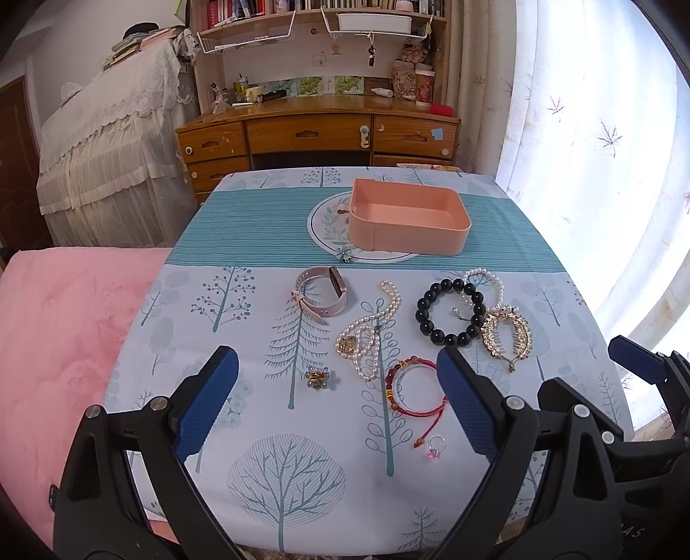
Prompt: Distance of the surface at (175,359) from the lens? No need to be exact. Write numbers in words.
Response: Twenty-five centimetres

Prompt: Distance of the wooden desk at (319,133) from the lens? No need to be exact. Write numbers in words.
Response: Ninety-two centimetres

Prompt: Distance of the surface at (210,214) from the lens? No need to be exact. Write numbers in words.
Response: Forty-six centimetres

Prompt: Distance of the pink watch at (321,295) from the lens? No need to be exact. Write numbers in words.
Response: Thirty-one centimetres

